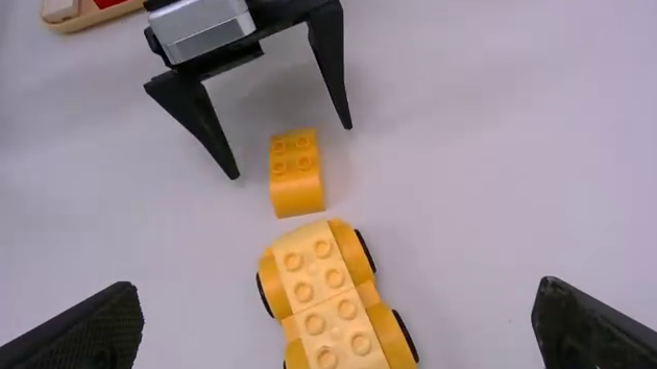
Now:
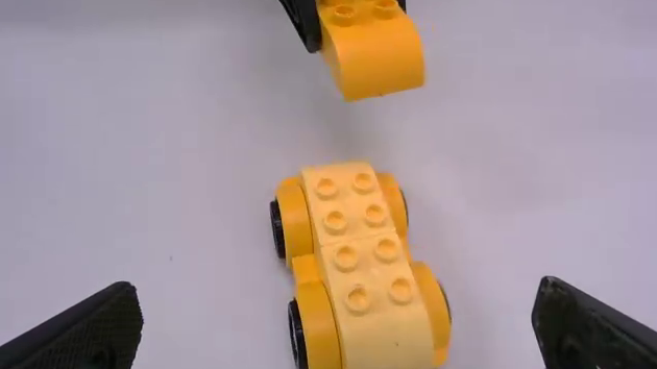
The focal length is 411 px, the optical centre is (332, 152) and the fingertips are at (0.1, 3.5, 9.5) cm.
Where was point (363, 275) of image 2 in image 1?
[329, 335]
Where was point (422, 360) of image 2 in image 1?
out of view
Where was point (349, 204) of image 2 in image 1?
[312, 271]
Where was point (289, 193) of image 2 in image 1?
[267, 266]
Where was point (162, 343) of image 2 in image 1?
out of view
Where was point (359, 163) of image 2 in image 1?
[318, 226]
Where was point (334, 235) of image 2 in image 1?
[303, 302]
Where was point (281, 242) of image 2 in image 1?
[268, 308]
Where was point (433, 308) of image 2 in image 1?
[393, 348]
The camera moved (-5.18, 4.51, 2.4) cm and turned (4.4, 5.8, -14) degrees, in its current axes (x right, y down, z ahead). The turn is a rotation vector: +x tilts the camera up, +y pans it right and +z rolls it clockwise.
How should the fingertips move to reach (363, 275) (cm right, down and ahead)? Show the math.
Same point in image 1: (329, 335)
Lens distortion: small
Corrected for the turn = (329, 335) rotated by (-4.4, -5.8, 14) degrees = (236, 365)
Disparity in x = 236 - 363 = -127 px
Pixels from centre = 236 - 332 = -96 px
Depth = (focal length · move right - pixels from centre · move ahead) / disparity = (411 · (-5.18) - (-96) · 2.4) / (-127) = (-2128.98 - (-230.4)) / (-127) = -1898.58 / (-127) = 14.9 cm
Right of the camera = (x - centre x) · depth / focal length = (363 - 332) · 14.9 / 411 = 1.1 cm
Down from the camera = (y - centre y) · depth / focal length = (275 - 152) · 14.9 / 411 = 4.5 cm
Offset = (right, down, depth) - fingertips = (1.1, 4.5, 14.9) - (0.1, 3.5, 9.5) = (1.0, 1.0, 5.4) cm
Is that point where the fingertips would close? no
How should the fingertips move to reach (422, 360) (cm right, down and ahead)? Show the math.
Same point in image 1: out of view, so can't triangulate
Depth by eye ≈ 14.3 cm
Right of the camera = (x - centre x) · depth / focal length = (422 - 332) · 14.3 / 411 = 3.1 cm
Down from the camera = (y - centre y) · depth / focal length = (360 - 152) · 14.3 / 411 = 7.2 cm
Offset = (right, down, depth) - fingertips = (3.1, 7.2, 14.3) - (0.1, 3.5, 9.5) = (3.0, 3.7, 4.8) cm
Is that point where the fingertips would close? no
